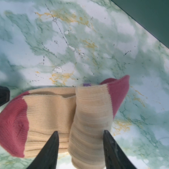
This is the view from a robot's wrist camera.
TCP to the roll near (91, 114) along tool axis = 1.2 cm
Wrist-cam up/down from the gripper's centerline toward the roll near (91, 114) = Up
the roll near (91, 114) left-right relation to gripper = Right
